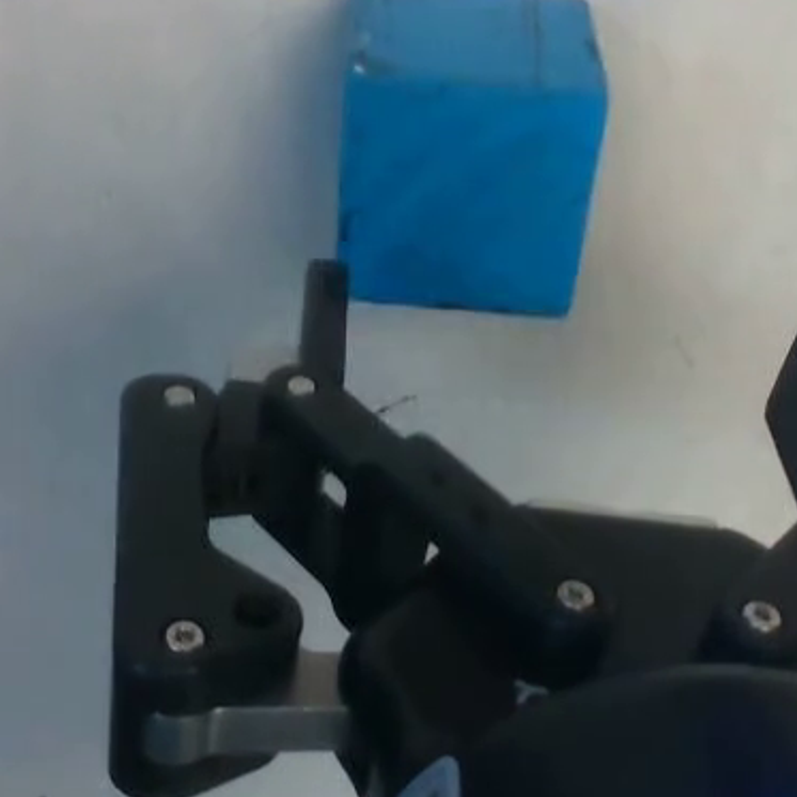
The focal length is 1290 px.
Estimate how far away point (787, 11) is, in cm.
27.8
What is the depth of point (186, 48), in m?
0.286
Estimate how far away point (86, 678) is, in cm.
42.5
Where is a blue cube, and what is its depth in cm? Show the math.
Location: (475, 84)
Edges: (342, 136), (597, 158)
Size in pixels = √((597 - 342)² + (158 - 136)²) = 256 px
Physical size ≈ 4.7 cm
Depth = focal length × physical size / size in pixels = 1290 × 4.7 / 256 = 23.7 cm
